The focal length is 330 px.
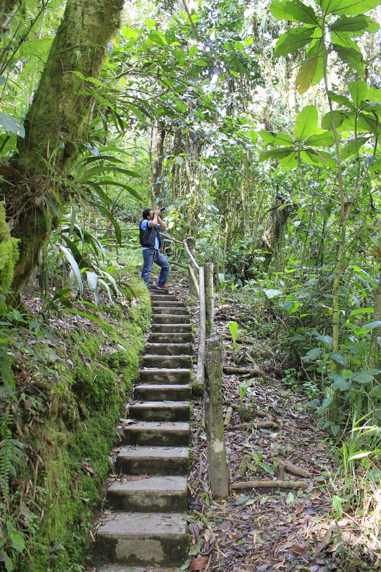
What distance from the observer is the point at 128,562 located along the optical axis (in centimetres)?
206

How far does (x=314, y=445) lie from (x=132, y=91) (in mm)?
3415

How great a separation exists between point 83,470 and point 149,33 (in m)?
4.00

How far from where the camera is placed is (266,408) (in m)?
3.33

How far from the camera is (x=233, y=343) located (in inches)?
164

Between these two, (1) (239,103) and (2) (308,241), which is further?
(1) (239,103)

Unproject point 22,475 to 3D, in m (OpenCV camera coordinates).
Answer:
(-0.78, 0.88, 1.53)

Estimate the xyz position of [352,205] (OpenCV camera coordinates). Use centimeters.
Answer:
(149, -73, 303)

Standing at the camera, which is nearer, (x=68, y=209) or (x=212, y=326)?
(x=68, y=209)

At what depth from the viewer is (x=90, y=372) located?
2.42m

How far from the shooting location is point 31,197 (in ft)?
5.28

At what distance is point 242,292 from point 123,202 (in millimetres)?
4586

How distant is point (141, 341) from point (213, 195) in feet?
14.2

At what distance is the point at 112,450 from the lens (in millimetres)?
2703

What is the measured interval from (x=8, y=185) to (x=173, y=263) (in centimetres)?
550

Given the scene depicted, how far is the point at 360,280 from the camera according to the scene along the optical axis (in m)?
3.17

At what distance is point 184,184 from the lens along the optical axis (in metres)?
7.27

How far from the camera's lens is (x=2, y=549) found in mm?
1331

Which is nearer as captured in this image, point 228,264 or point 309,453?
point 309,453

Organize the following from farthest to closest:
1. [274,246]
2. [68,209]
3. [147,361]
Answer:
[274,246] → [147,361] → [68,209]

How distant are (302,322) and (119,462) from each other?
2489 mm

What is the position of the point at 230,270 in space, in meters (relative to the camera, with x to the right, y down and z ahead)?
(0.87, -0.34, 7.12)

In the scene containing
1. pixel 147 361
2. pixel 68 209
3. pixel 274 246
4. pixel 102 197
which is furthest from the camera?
pixel 274 246
